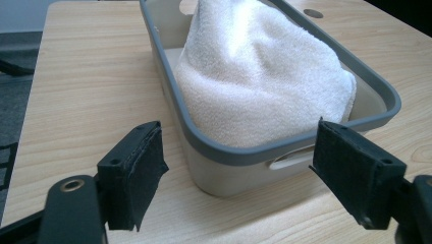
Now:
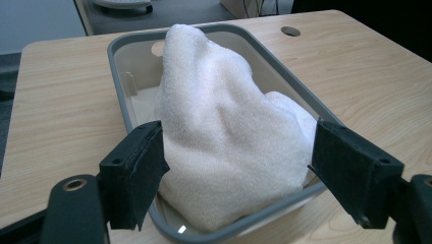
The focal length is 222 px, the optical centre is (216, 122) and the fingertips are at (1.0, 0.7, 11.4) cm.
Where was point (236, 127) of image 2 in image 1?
[275, 59]
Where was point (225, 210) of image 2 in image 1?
[260, 138]
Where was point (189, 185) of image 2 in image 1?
[222, 113]
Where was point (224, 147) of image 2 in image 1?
[260, 79]
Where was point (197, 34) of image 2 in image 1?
out of view
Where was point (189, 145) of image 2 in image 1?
[222, 79]
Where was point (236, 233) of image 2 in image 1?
[269, 159]
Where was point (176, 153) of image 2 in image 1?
[209, 85]
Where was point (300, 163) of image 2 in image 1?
[339, 98]
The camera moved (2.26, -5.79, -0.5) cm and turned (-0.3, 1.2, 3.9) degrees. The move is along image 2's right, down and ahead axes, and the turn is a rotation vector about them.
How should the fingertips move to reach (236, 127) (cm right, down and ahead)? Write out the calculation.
Same point in image 1: (275, 59)
Lens distortion: small
Corrected for the turn = (275, 59) rotated by (0.3, -1.2, -3.9) degrees = (266, 54)
Disparity in y = 54 - 127 = -73 px
Pixels from centre = 54 - 122 = -68 px
Depth = (focal length * move down - pixels from centre * move ahead) / disparity = (222 * (-5.79) - (-68) * (-0.5)) / (-73) = (-1285.38 - 34) / (-73) = -1319.38 / (-73) = 18.1 cm
Right of the camera = (x - centre x) * depth / focal length = (236 - 216) * 18.1 / 222 = 1.6 cm
Down from the camera = (y - centre y) * depth / focal length = (127 - 122) * 18.1 / 222 = 0.4 cm
From the fingertips = (right, down, depth) - fingertips = (1.6, 0.4, 18.1) - (1.0, 0.7, 11.4) = (0.6, -0.3, 6.7) cm
If I closed now, would that point be between the fingertips? no
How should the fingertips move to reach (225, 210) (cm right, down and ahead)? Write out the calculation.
Same point in image 1: (260, 138)
Lens distortion: small
Corrected for the turn = (260, 138) rotated by (0.3, -1.2, -3.9) degrees = (256, 134)
Disparity in y = 134 - 210 = -76 px
Pixels from centre = 134 - 122 = 12 px
Depth = (focal length * move down - pixels from centre * move ahead) / disparity = (222 * (-5.79) - 12 * (-0.5)) / (-76) = (-1285.38 - (-6)) / (-76) = -1279.38 / (-76) = 16.8 cm
Right of the camera = (x - centre x) * depth / focal length = (225 - 216) * 16.8 / 222 = 0.7 cm
Down from the camera = (y - centre y) * depth / focal length = (210 - 122) * 16.8 / 222 = 6.7 cm
From the fingertips = (right, down, depth) - fingertips = (0.7, 6.7, 16.8) - (1.0, 0.7, 11.4) = (-0.3, 6.0, 5.4) cm
If I closed now, would that point be between the fingertips? no
